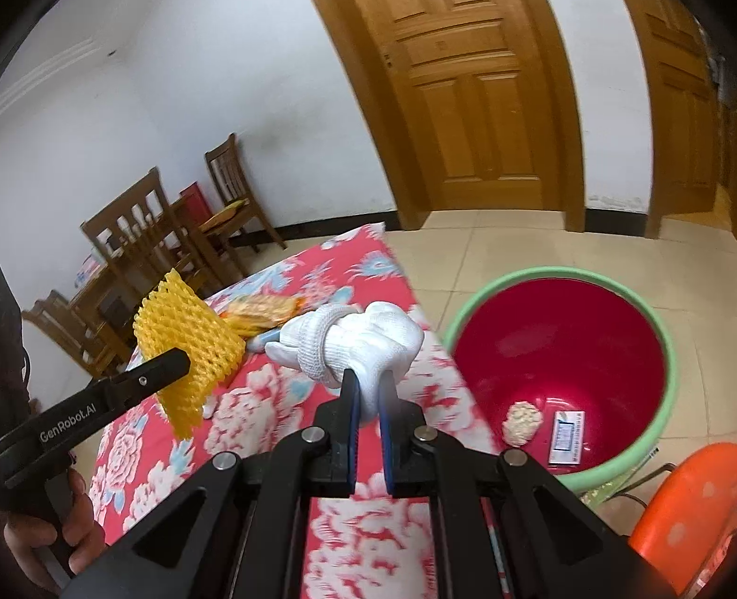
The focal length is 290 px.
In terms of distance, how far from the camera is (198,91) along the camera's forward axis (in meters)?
1.391

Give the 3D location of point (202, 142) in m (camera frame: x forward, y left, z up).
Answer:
(1.706, 1.269, 1.211)

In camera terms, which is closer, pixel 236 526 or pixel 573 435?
pixel 236 526

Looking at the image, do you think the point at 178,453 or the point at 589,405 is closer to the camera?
the point at 178,453

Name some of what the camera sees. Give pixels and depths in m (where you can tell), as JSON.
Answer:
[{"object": "balled white glove", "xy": [365, 343], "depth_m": 0.125}, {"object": "orange stool", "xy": [690, 519]}, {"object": "small card", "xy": [568, 437], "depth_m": 0.321}, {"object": "crumpled paper wad", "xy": [523, 423], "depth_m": 0.361}]

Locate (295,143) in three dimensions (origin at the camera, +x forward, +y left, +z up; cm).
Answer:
(148.2, 42.7, 91.8)

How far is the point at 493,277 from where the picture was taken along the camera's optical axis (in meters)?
1.088

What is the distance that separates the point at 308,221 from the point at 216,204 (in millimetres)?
920

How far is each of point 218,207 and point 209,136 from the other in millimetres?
647

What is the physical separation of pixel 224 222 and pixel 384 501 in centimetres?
187.6

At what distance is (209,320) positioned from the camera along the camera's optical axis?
16.8 cm

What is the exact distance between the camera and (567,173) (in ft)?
3.134

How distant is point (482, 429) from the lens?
0.584 ft

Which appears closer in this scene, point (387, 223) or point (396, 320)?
point (396, 320)

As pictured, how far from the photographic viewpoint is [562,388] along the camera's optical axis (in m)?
0.369

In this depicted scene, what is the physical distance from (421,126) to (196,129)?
1.671m

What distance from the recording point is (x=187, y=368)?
0.500 ft

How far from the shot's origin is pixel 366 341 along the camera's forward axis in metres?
0.126
